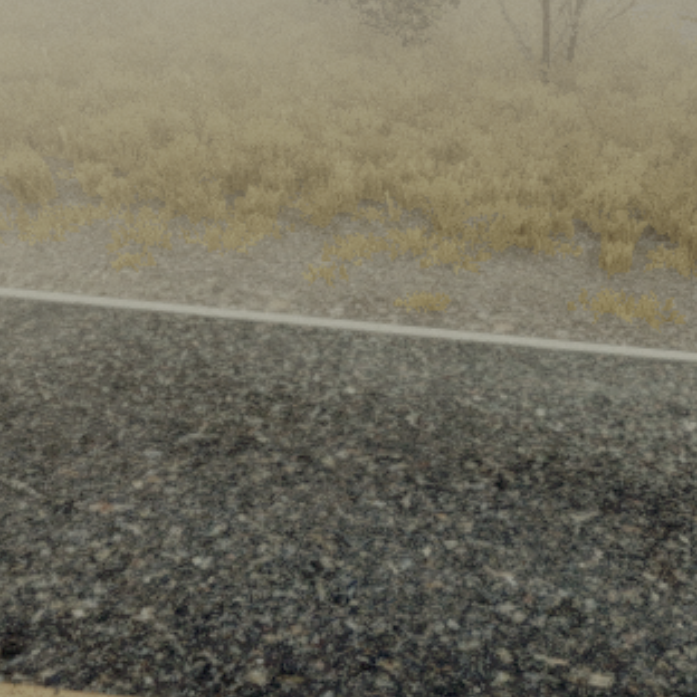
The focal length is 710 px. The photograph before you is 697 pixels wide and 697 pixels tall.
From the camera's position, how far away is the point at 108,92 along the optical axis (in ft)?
40.9

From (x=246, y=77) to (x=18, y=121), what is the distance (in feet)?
12.0

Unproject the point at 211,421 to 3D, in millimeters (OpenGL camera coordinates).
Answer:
(-863, -505, -4902)

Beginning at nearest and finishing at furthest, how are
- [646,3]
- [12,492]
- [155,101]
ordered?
[12,492] < [155,101] < [646,3]

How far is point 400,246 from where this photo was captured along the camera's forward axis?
7.58 meters

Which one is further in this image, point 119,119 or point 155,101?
point 155,101

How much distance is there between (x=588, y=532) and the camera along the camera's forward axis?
3748mm

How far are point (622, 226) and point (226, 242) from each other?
409 cm

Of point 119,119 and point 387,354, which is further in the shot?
point 119,119

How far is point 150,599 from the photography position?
3597mm

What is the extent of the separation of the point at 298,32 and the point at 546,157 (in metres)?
7.15

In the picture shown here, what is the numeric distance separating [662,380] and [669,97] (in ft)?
28.2

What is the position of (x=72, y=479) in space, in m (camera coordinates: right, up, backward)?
(-1.56, -0.79, -4.44)

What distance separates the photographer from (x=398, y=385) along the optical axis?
520cm

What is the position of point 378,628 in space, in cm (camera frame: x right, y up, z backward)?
(14, -135, -331)

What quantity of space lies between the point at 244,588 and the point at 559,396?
8.55ft

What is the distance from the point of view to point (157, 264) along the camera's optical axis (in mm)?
7502

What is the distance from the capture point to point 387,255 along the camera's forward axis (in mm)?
7561

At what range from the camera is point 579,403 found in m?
4.89

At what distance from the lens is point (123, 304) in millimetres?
6486

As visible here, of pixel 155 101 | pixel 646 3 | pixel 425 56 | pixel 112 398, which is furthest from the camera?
pixel 646 3

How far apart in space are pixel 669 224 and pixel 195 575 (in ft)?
21.1

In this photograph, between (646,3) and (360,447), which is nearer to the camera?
(360,447)
